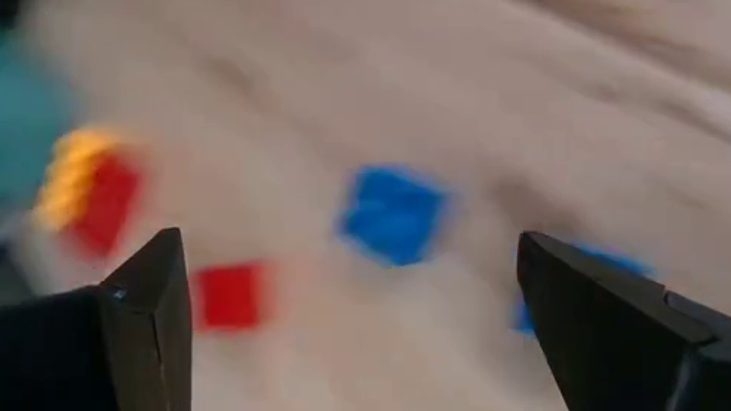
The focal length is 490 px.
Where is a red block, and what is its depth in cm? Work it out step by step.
Pixel: (227, 287)
Edge pixels: (226, 266), (229, 329)
Size in the image = sqrt((229 - 226)**2 + (329 - 266)**2) = 63 px
Physical size ~ 3.0 cm
Depth = focal length * physical size / size in the image = 490 * 3.0 / 63 = 23.3 cm
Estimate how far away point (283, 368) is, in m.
0.236
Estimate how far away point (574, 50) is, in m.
0.177
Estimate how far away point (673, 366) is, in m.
0.063
